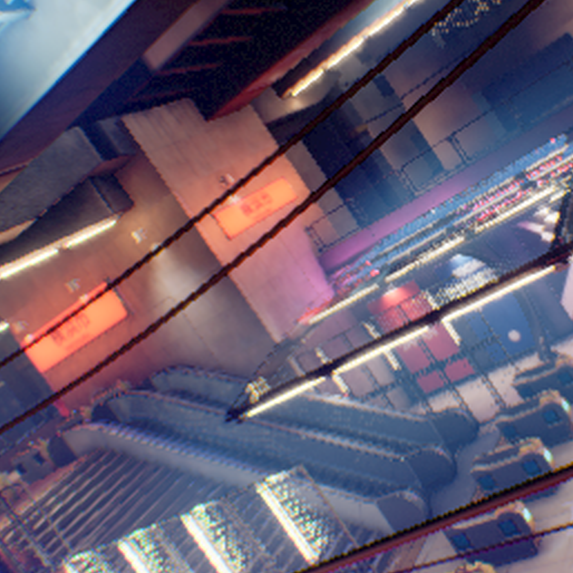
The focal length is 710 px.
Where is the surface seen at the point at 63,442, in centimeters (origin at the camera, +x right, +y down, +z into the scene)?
(-710, 502, 2704)

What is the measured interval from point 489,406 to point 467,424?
1.90 m

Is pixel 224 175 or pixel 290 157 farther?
pixel 290 157

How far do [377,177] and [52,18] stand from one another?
947 inches

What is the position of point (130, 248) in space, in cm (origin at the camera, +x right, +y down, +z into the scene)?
(-544, -156, 2803)

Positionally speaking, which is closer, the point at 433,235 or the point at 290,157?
the point at 433,235

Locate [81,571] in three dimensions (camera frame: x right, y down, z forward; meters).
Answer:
(-4.90, 7.10, 20.85)

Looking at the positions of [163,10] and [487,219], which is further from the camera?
[163,10]

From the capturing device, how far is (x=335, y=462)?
23488 millimetres

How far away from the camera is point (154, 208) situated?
26474 mm

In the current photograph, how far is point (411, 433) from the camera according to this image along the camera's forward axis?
23951mm

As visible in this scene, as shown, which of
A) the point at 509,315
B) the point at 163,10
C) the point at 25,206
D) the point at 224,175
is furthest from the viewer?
the point at 224,175

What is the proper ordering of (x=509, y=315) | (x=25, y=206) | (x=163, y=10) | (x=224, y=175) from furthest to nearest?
(x=224, y=175), (x=509, y=315), (x=25, y=206), (x=163, y=10)

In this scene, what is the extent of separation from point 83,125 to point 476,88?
1018 inches

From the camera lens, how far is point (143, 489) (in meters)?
23.7

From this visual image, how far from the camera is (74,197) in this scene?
83.2ft

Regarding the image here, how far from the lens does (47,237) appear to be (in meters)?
24.2

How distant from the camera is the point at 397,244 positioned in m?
18.2

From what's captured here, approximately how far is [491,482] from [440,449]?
3371 mm

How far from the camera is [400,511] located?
2008cm

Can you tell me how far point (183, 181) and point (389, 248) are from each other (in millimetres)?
10245

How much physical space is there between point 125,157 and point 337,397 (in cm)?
1094

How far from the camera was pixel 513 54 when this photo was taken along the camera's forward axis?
4095cm
